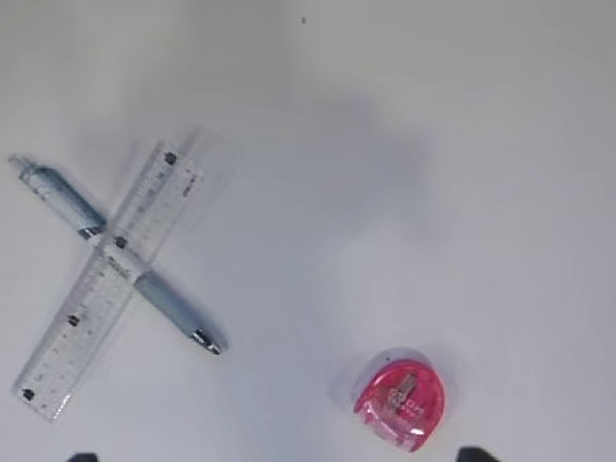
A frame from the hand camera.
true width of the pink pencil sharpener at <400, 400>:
4.2 cm.
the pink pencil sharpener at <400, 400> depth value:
33.7 cm.
